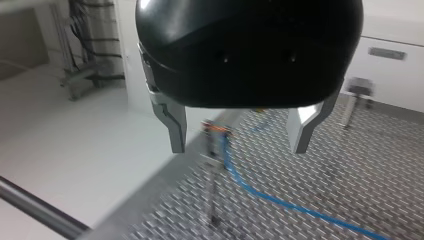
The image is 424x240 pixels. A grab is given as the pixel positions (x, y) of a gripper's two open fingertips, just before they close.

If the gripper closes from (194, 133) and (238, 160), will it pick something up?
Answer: Yes

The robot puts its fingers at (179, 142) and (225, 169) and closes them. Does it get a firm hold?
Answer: No

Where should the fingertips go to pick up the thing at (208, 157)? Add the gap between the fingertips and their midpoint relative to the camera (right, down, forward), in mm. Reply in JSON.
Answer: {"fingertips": [[195, 151], [233, 141]], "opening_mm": 50, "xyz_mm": [0, 23, 355]}

